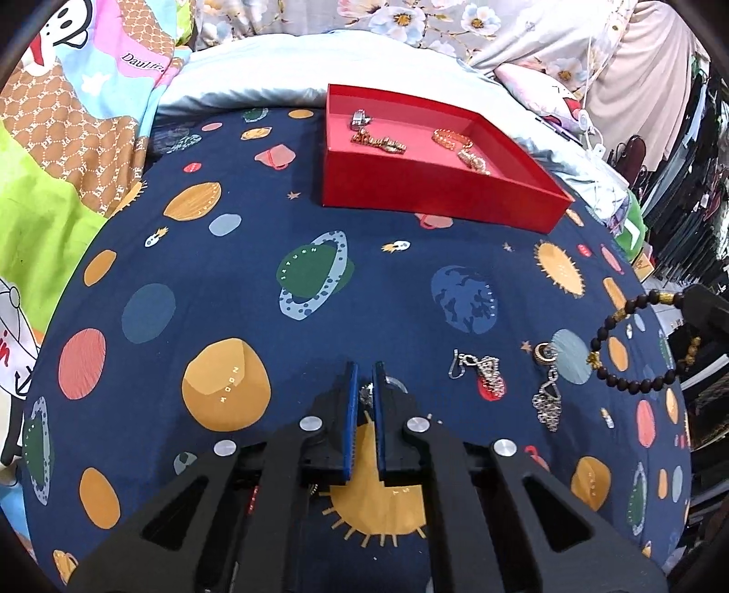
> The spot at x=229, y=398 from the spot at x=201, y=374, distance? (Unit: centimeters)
Around 2.0 centimeters, point to point.
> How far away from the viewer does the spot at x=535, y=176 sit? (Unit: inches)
Roughly 10.3 inches from the viewpoint.
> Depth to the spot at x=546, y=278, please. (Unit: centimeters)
21.1 centimeters, roughly.
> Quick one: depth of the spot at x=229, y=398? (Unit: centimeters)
11.7 centimeters from the camera.
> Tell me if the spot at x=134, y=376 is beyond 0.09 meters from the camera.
yes
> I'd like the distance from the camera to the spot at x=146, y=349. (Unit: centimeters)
It's 11.9 centimeters away.
